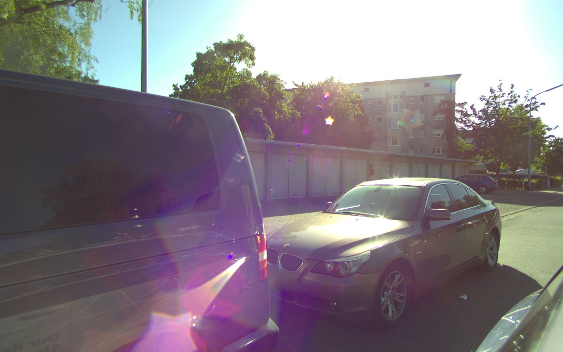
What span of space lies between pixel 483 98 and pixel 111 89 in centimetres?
3955

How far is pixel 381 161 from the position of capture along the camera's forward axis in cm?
2037

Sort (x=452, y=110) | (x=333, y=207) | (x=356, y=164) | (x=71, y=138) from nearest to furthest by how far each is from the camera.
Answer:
(x=71, y=138)
(x=333, y=207)
(x=356, y=164)
(x=452, y=110)

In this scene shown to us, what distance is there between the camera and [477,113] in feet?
113

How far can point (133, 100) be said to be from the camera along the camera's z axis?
1.48m

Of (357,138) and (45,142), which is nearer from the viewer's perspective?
(45,142)

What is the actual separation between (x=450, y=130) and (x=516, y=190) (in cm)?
1757

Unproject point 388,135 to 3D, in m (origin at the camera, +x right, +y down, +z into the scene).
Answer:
(18.51, -5.99, 48.59)

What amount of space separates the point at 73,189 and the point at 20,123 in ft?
1.06

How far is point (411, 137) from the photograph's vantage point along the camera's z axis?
4752 cm

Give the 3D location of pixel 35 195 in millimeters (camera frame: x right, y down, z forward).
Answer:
(-963, 86, 1157)

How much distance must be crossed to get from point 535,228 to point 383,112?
43790mm

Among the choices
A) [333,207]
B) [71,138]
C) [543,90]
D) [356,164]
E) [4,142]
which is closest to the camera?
[4,142]

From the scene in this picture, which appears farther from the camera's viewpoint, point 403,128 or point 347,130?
point 403,128

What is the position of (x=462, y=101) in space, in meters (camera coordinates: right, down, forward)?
(25.45, -9.47, 39.99)

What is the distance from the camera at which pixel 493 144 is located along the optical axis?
3323 centimetres

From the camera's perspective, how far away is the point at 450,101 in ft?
136

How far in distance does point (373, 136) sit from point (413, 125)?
7439 millimetres

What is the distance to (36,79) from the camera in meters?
1.25

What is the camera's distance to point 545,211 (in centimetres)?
1197

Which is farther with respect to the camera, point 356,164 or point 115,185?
point 356,164

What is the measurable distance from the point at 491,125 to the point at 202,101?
3769cm

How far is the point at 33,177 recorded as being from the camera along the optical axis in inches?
45.1
